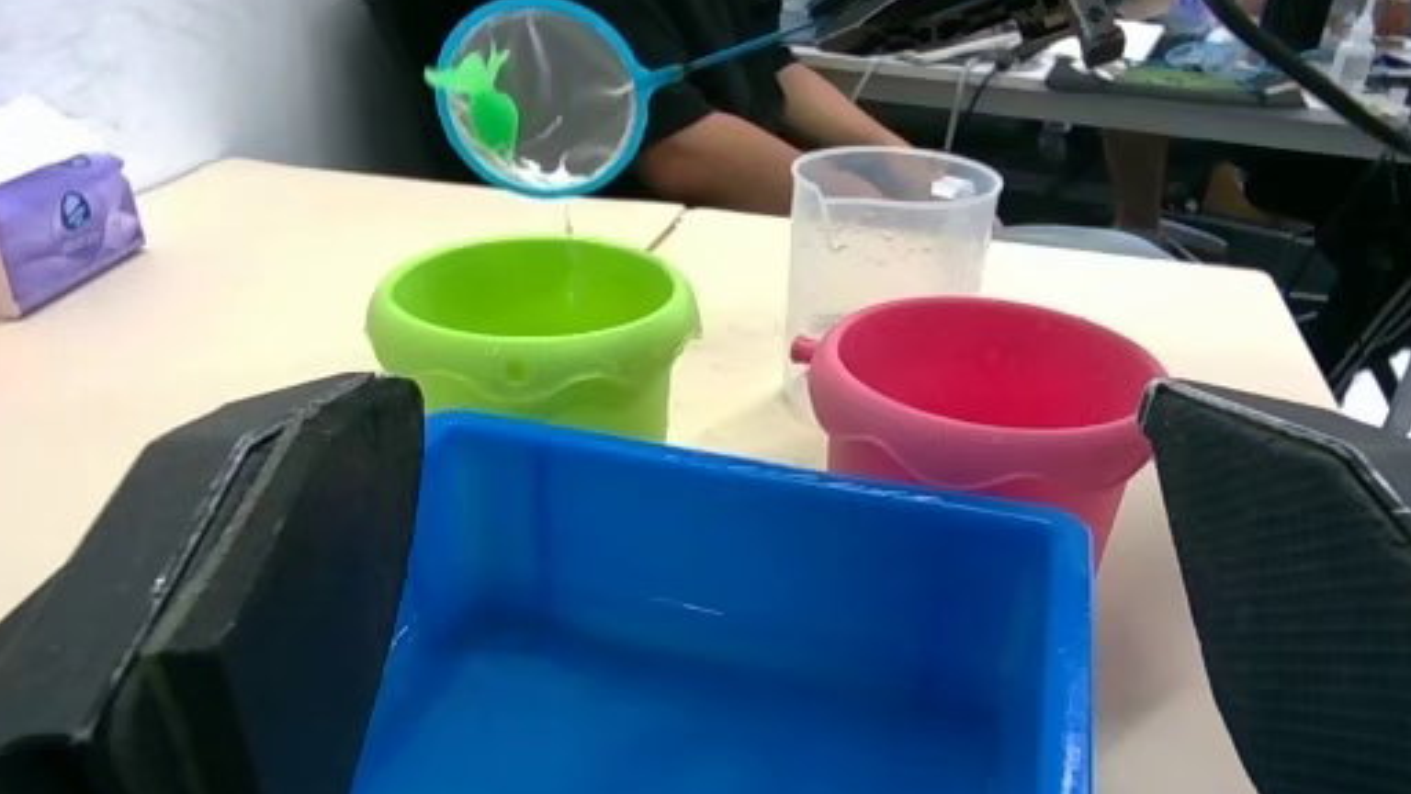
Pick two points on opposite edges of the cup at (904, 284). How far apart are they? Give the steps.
True size ~ 7.4 cm
Opposite edges: (788, 279), (975, 288)
Size in pixels = sqrt((975 - 788)**2 + (288 - 279)**2) = 187 px
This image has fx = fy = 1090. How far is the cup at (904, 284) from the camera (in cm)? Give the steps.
Depth = focal length * true size / size in pixels = 1090 * 7.4 / 187 = 43.1 cm
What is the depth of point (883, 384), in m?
0.371
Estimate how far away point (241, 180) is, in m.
0.805
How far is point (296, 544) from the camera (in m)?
0.068
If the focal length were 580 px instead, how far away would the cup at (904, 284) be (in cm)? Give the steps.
Depth = focal length * true size / size in pixels = 580 * 7.4 / 187 = 23.0 cm
